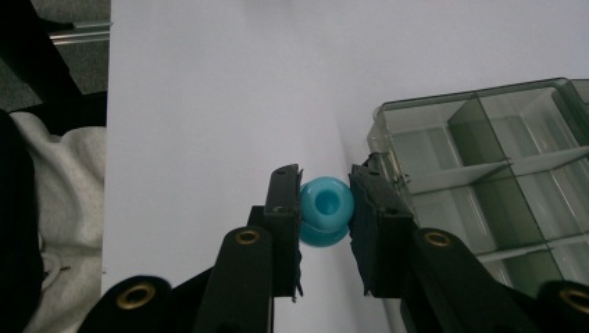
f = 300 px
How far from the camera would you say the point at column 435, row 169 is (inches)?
8 inches.
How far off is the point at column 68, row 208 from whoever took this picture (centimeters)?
28 centimeters.
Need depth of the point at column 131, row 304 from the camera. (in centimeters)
5 centimeters.
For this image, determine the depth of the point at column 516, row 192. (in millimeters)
170 millimeters.
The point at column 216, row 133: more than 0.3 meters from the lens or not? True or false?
False.
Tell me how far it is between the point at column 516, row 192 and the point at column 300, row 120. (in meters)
0.14 meters.
